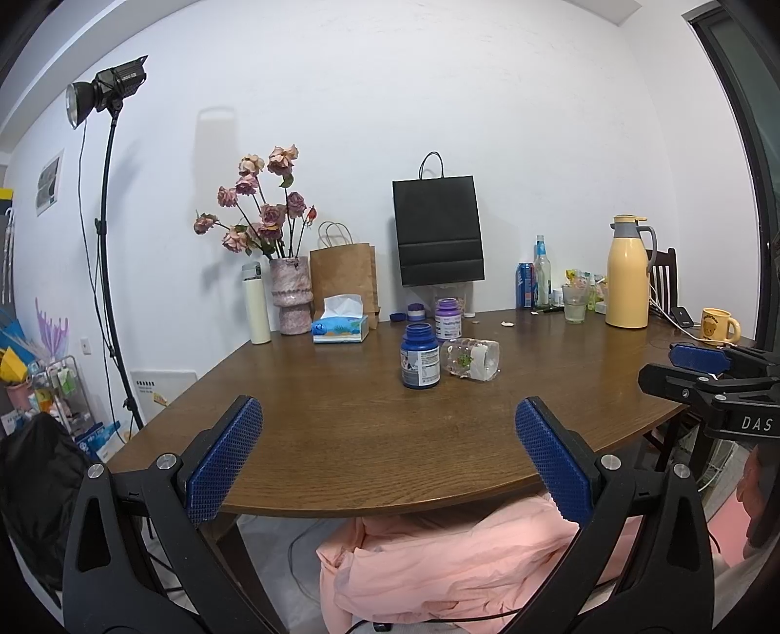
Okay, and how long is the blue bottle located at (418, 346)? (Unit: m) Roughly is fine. 0.11 metres
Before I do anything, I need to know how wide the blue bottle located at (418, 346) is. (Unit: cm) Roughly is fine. 6 centimetres
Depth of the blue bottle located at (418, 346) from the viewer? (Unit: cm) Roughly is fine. 46 centimetres
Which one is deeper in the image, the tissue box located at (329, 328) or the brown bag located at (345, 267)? The brown bag
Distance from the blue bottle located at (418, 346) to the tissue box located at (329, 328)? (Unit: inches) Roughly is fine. 14 inches
